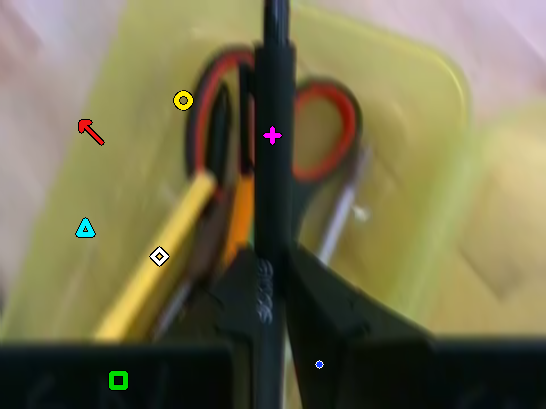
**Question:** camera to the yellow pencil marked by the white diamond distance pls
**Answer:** ~15.2 centimetres

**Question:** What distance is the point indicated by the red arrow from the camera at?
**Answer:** ~18.0 centimetres

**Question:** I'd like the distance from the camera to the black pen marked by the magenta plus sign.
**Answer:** ~8.6 centimetres

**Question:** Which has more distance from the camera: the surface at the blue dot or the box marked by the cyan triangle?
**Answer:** the box marked by the cyan triangle

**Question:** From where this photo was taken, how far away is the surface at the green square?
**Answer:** ~3.3 centimetres

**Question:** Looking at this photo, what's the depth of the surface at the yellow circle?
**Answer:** ~18.2 centimetres

